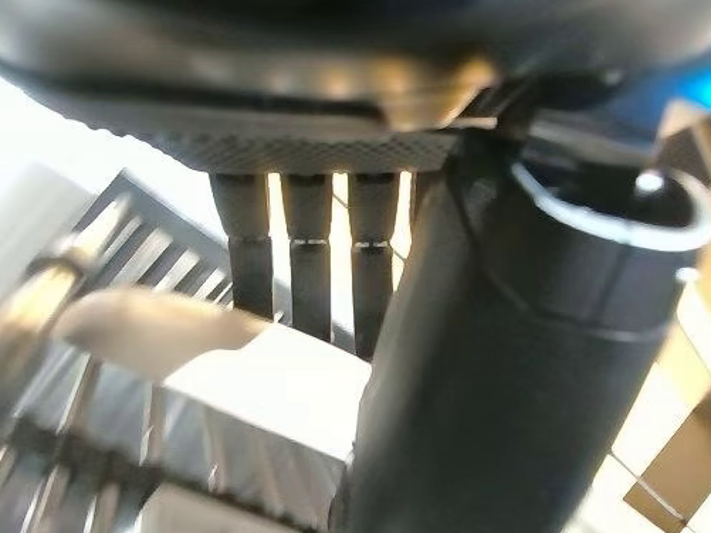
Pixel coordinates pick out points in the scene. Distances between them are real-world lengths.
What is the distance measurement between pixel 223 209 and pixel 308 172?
48 millimetres

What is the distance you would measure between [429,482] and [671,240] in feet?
0.150

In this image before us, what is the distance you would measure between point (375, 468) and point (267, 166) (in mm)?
56

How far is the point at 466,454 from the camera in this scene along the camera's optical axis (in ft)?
0.196

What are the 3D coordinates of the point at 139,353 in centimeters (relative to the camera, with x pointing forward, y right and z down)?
(11.1, -5.7, 2.3)

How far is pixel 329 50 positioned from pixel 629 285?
4.2 cm

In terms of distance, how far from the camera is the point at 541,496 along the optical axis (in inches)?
2.34

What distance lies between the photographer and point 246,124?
5.9 cm

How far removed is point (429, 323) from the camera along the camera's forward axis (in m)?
0.060

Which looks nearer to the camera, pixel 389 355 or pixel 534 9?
pixel 534 9

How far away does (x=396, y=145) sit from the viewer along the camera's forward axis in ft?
0.224

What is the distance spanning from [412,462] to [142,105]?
62 mm

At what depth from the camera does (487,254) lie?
0.173 feet

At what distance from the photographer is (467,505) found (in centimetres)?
6.3

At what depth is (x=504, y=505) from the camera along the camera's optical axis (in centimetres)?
6.1

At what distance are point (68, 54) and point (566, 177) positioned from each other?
0.186ft

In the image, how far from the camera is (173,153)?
0.236 ft

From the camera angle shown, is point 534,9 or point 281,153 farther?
point 281,153

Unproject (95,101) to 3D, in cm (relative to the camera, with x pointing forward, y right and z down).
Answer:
(5.4, -3.1, -2.0)

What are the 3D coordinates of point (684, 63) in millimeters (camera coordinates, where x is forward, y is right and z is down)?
(52, 37, -23)
